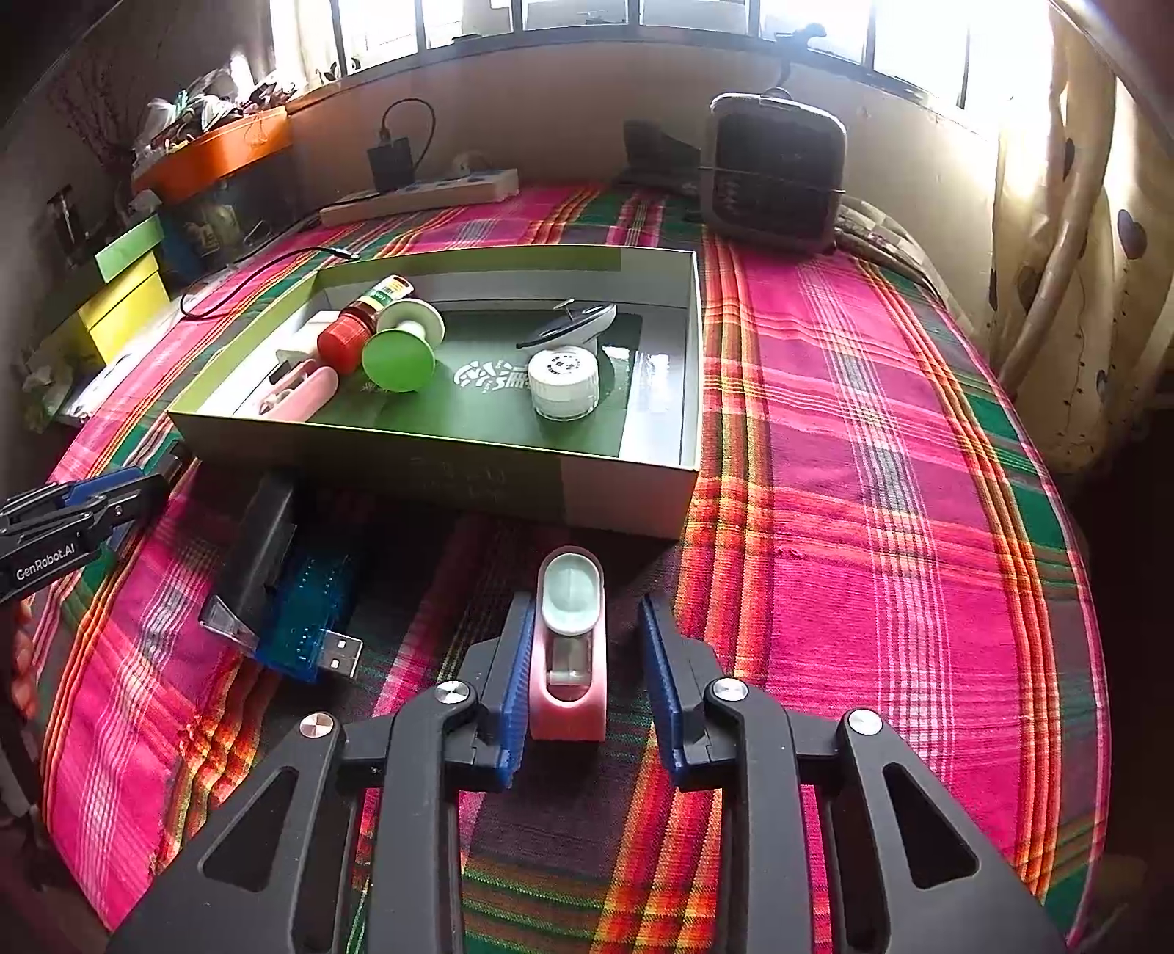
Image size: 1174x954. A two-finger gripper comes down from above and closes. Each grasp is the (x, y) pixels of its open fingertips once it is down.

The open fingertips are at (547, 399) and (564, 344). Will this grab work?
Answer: No

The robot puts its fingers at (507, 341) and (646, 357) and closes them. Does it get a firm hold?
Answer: Yes

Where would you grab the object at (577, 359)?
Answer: [[493, 363], [625, 376]]

